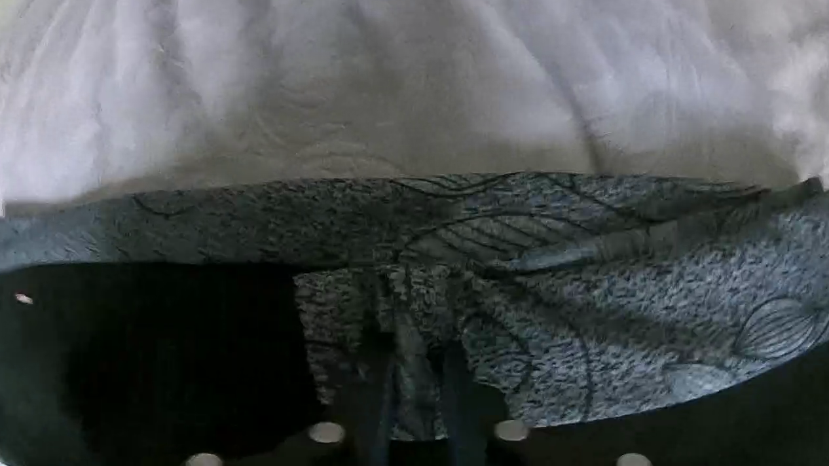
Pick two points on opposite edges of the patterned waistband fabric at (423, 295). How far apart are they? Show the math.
Actual size ≈ 8.5 cm
Endpoints: (420, 179), (428, 438)
Apparent size = √((428 - 420)² + (438 - 179)²) = 259 px
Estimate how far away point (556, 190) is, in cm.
12.6
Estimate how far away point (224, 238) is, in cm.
14.2
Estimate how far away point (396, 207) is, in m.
0.136
